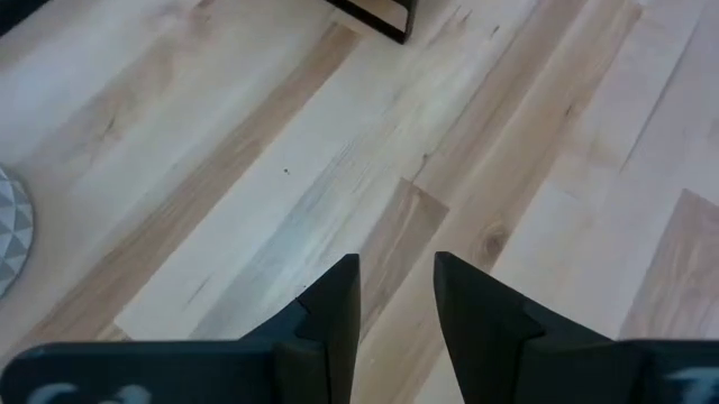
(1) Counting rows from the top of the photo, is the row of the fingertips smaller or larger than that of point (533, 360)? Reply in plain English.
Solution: The row number is smaller for the fingertips.
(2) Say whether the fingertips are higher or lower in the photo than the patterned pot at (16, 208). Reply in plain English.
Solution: The fingertips are lower in the photo.
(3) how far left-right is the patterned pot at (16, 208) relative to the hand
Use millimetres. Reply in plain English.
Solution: The TCP must translate sideways to align with the patterned pot at (16, 208), by 225 mm to the left.
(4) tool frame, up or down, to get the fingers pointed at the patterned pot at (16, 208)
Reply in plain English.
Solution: In the gripper's own frame, the vertical direction toward the patterned pot at (16, 208) is down.
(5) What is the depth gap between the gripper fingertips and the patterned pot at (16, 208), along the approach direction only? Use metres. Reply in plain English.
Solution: Only counting the approach direction, the patterned pot at (16, 208) is forward of the fingertip plane by 0.111 m.
